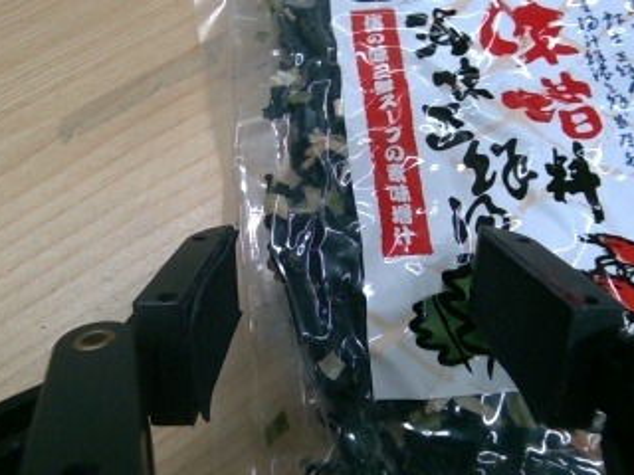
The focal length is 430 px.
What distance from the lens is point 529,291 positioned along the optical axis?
75 millimetres

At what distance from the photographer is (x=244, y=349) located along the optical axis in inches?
4.48

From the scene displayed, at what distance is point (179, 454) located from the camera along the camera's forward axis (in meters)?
0.110

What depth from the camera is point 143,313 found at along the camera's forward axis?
0.216 feet

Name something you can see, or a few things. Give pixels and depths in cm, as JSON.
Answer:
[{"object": "bag", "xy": [488, 119], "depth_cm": 12.0}]

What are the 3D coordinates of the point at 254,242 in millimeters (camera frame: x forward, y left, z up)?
(98, 14, -1)

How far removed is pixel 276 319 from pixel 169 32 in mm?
117

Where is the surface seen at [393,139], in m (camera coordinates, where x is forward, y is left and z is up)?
(0.117, -0.021, 0.027)

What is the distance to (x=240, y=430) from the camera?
0.112 m

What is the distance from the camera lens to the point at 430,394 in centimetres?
8.6

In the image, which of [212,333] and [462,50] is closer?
[212,333]

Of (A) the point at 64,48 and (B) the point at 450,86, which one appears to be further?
(A) the point at 64,48

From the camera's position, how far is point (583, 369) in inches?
2.66

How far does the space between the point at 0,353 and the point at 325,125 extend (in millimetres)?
110

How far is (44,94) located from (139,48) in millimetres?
35

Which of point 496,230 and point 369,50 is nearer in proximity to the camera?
point 496,230

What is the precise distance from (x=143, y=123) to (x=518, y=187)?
0.116 metres

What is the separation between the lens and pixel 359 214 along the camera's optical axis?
11.1 centimetres
